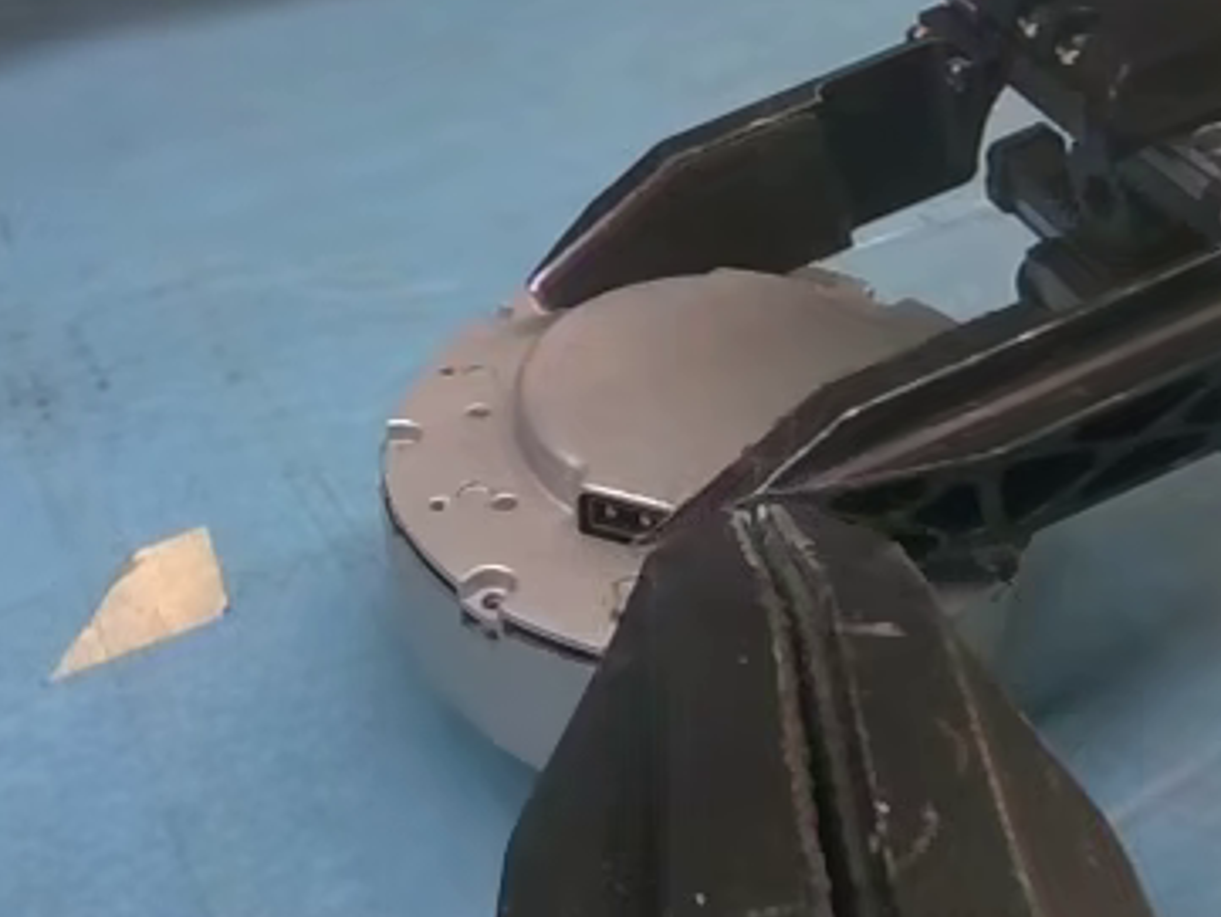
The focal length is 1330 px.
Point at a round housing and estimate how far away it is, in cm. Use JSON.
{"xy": [539, 590], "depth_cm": 16.2}
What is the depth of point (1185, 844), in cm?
17.1
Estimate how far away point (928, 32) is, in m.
0.195
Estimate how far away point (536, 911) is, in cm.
6.6
